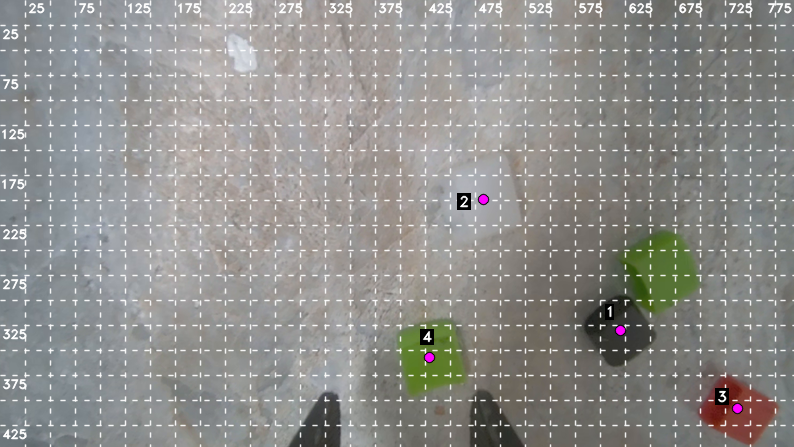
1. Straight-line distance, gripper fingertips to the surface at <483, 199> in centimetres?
Estimated at 5.6 cm.
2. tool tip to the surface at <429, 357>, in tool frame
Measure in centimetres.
0.7 cm to the right, 0.0 cm up and 1.6 cm forward in the gripper frame.
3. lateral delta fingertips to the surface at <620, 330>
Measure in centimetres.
About 6.7 cm to the right.
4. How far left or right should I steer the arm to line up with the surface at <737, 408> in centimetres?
11.2 cm to the right, more or less.
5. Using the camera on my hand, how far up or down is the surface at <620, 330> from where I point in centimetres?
Roughly 0.4 cm up.
